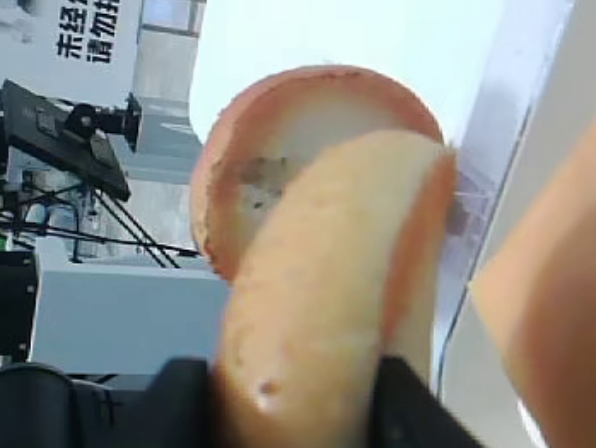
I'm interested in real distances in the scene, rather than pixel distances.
(1) What's the distance between pixel (171, 113) and pixel (350, 293)?
Solution: About 122cm
(2) Give me the depth of pixel (350, 293).
Solution: About 10cm
(3) How far does pixel (62, 5) lie from the point of view of this shot?
Solution: About 300cm
(4) If I'm looking through this camera, how far away is pixel (175, 40)?
Solution: About 359cm
(5) farther from camera: pixel (381, 255) or pixel (171, 113)?
Solution: Pixel (171, 113)
(6) I need to know which of pixel (69, 385) and pixel (181, 165) is farther from the camera.
Solution: Pixel (181, 165)
